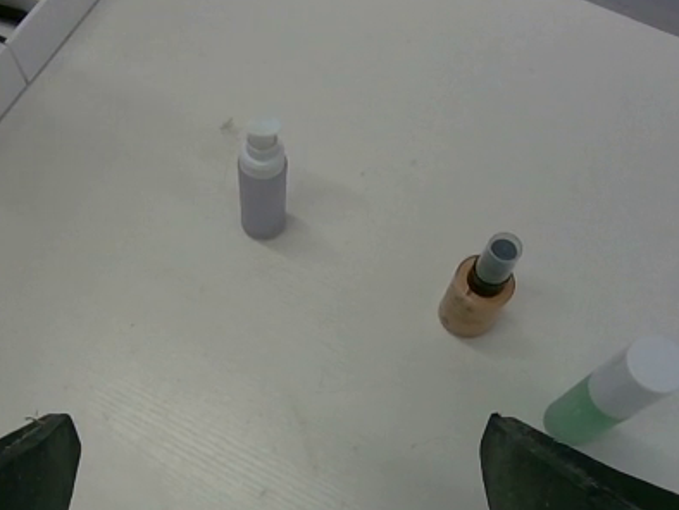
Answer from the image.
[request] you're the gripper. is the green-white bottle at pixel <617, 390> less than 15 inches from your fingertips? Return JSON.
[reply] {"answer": true}
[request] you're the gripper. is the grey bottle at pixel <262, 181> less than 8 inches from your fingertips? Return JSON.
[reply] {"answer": false}
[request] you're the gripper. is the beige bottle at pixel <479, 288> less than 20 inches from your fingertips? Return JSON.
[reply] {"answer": true}
